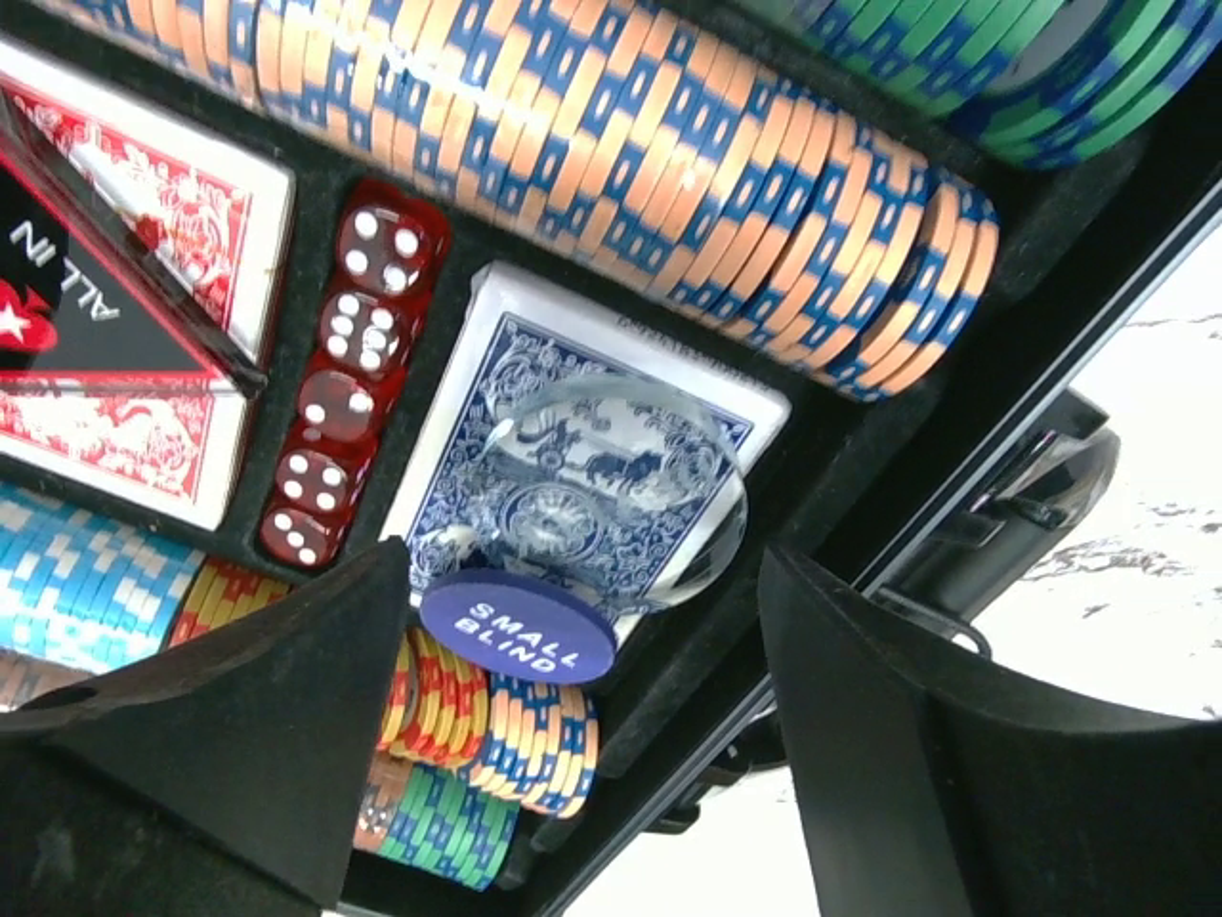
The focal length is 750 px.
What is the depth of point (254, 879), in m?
0.087
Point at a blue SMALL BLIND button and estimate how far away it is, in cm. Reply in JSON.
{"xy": [520, 627], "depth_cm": 17.2}
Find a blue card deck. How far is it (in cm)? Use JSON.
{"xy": [501, 354], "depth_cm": 14.4}
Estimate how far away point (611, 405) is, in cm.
14.6
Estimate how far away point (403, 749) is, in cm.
19.6
